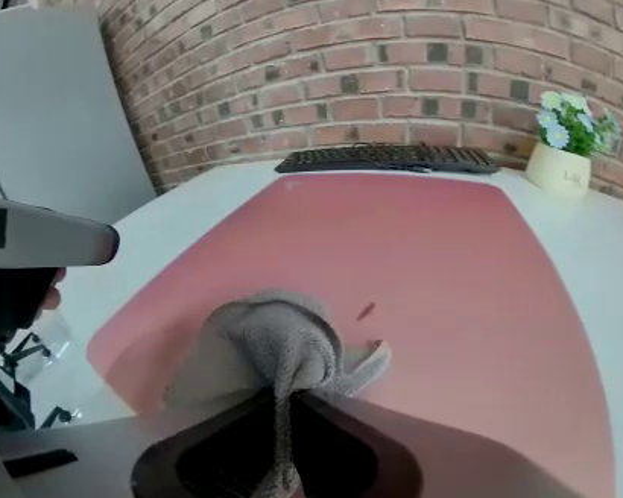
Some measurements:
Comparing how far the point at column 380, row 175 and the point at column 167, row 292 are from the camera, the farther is the point at column 380, row 175.
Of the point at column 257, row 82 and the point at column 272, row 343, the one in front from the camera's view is the point at column 272, row 343.
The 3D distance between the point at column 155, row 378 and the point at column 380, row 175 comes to 0.425 m.
